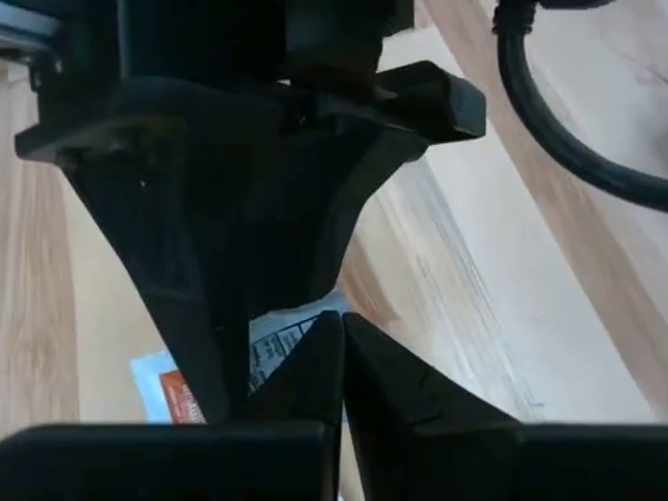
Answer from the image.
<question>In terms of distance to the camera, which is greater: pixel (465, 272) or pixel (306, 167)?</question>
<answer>pixel (465, 272)</answer>
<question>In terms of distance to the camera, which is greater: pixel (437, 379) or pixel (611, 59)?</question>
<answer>pixel (611, 59)</answer>
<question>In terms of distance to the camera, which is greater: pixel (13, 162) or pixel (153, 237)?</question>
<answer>pixel (13, 162)</answer>
